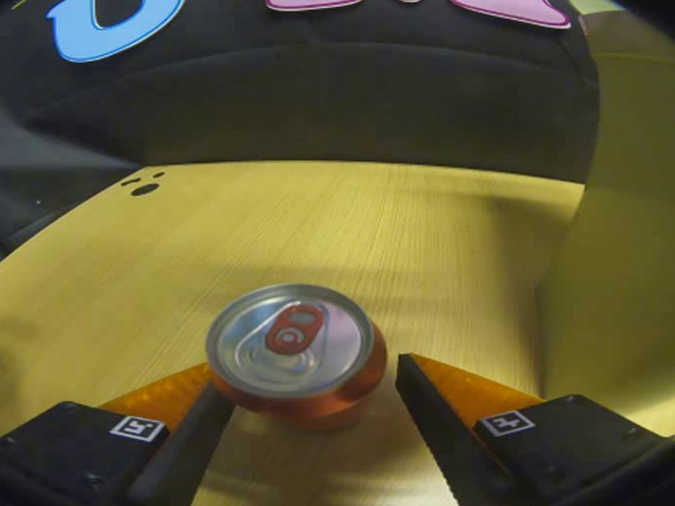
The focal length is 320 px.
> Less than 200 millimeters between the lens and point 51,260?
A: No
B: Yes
A
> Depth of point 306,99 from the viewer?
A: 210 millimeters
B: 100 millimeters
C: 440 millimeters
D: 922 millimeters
C
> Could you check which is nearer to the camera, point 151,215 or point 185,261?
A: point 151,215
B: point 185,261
B
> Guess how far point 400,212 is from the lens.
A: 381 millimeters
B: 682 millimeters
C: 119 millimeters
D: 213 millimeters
A
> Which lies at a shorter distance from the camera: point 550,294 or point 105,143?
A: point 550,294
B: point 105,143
A
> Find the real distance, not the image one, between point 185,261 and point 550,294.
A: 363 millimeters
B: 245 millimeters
A
